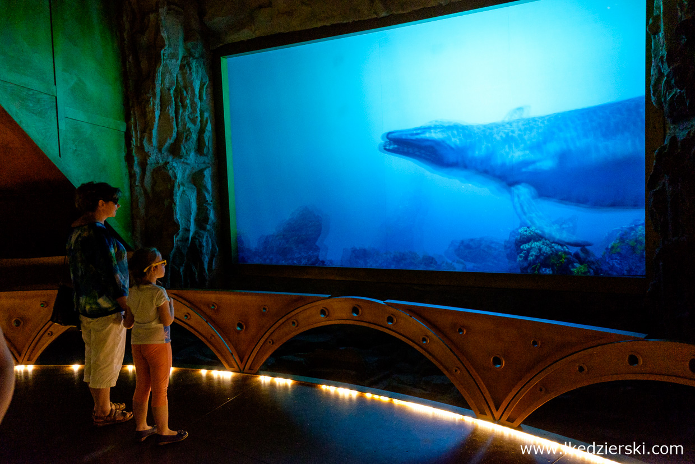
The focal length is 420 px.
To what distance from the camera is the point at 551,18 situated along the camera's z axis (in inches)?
206

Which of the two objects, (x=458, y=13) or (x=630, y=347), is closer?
(x=630, y=347)

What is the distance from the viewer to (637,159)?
15.8 ft

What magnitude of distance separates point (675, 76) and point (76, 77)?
6567 millimetres

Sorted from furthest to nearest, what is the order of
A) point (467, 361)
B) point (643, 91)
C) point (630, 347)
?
1. point (643, 91)
2. point (467, 361)
3. point (630, 347)

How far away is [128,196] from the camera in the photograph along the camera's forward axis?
6.05 meters

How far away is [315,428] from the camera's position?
270 centimetres

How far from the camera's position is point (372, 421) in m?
2.77

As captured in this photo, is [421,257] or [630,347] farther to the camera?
[421,257]

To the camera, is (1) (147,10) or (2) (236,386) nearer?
(2) (236,386)

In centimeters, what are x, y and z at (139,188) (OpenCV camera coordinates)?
(-305, -63, 610)

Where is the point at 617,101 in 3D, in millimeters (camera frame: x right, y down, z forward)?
(3147, -1520, 4836)

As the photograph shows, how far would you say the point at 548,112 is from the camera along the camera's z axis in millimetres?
5332

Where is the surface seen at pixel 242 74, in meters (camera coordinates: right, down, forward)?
(-1.75, -2.61, 6.92)

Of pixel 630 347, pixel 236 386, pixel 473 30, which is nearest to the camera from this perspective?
pixel 630 347

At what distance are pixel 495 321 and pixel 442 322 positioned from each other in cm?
36

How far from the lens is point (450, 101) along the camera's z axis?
19.6 feet

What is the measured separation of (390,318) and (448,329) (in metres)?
0.42

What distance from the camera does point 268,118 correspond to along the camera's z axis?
6977 mm

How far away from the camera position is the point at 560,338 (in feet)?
7.79

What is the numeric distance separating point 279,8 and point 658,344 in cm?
584

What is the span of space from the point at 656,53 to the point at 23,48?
6654 millimetres

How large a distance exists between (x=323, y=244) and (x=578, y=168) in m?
3.86
